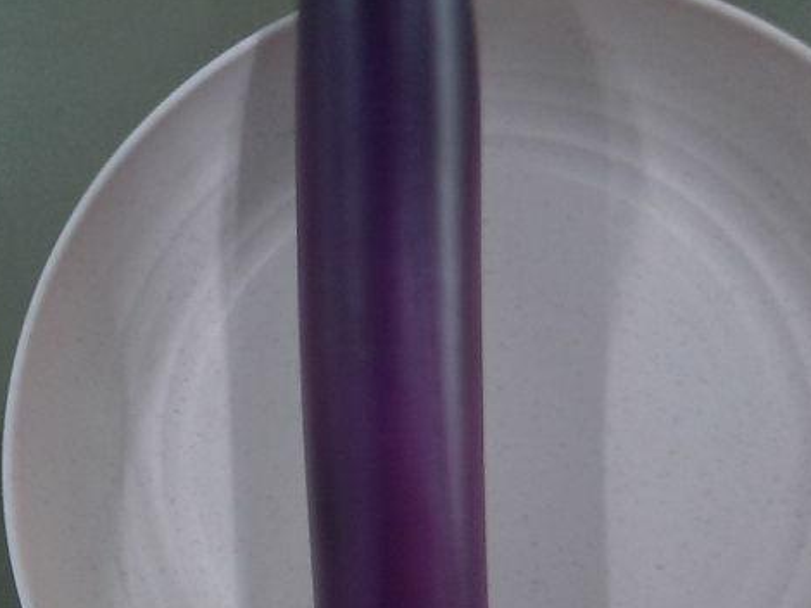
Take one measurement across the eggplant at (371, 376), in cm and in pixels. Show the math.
Actual size ≈ 4.0 cm
Endpoints: (302, 378), (480, 374)
Size in the image = √((480 - 302)² + (378 - 374)²) = 178 px
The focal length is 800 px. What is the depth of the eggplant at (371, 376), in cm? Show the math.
Distance from the camera = focal length · actual size / size in the image = 800 · 4.0 / 178 = 18.0 cm
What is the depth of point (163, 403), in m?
0.218
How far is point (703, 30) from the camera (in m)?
0.179
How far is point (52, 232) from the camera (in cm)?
23.7
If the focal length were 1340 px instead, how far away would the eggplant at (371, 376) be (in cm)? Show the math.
Distance from the camera = focal length · actual size / size in the image = 1340 · 4.0 / 178 = 30.1 cm
